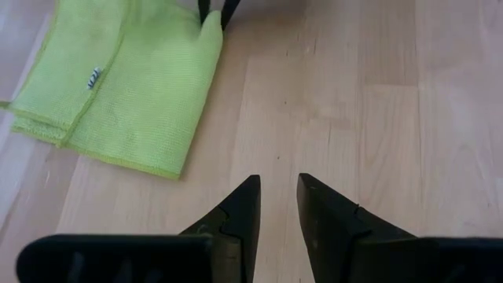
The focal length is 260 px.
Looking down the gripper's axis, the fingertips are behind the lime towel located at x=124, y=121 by 12.6 cm.
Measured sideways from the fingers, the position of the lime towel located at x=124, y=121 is 12.8 cm left.
